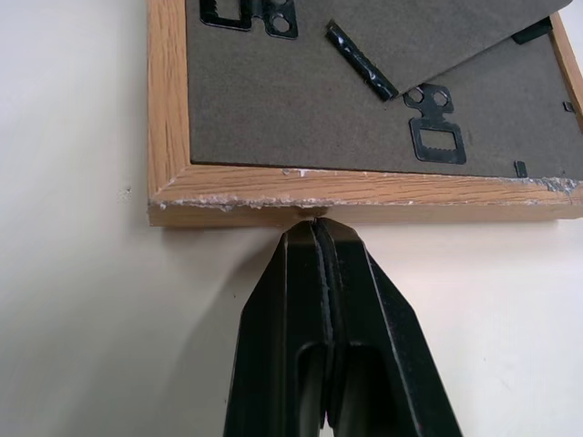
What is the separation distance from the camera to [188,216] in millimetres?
82

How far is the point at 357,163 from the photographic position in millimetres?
95

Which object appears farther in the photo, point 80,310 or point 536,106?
point 536,106

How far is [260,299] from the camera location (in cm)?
6.6

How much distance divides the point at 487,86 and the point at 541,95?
0.099ft

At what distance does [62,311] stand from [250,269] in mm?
47

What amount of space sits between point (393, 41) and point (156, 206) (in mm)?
93

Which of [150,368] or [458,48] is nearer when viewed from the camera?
[150,368]

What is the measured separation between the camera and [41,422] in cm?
7.9

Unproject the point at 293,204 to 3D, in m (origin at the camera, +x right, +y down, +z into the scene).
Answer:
(0.002, -0.003, 0.084)

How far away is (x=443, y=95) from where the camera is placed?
12.0 centimetres

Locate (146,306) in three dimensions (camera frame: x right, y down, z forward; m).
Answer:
(-0.036, 0.023, 0.093)

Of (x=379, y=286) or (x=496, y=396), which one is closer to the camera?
(x=379, y=286)

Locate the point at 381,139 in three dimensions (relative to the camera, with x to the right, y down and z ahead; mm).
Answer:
(27, -22, 102)

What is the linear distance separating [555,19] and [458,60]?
0.086 meters

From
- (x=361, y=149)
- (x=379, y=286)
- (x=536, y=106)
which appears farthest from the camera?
(x=536, y=106)

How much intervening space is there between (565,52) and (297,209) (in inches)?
6.12

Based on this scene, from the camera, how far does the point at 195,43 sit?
0.090m

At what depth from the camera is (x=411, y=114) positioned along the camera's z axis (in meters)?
0.111

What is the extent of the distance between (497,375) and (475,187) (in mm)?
64

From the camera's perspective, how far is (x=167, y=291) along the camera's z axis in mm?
96

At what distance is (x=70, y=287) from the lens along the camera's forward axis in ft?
0.292

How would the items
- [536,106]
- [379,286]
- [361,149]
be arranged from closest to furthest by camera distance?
1. [379,286]
2. [361,149]
3. [536,106]
